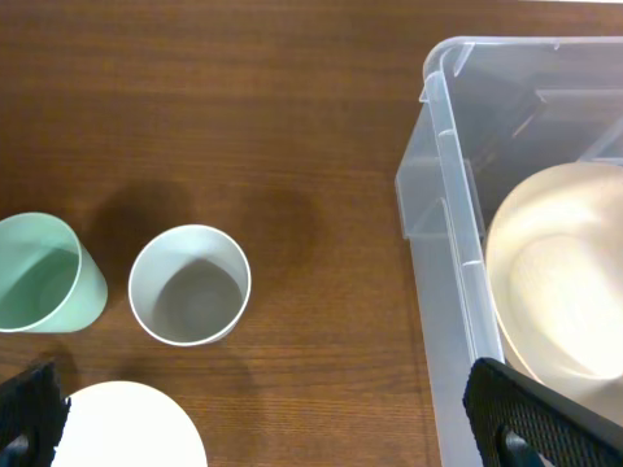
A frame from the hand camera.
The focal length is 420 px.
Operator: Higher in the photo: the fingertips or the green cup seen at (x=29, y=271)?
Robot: the green cup seen at (x=29, y=271)
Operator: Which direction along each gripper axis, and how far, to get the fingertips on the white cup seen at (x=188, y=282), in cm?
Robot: left 6.8cm / down 11.7cm / forward 22.6cm
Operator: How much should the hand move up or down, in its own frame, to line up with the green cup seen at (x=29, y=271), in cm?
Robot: down 9.5cm
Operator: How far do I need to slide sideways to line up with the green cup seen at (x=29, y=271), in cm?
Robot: left 18.5cm
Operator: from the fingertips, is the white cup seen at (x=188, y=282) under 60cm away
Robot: yes
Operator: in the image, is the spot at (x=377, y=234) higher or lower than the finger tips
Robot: higher
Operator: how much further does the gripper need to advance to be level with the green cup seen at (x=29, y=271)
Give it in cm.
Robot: 20.5cm
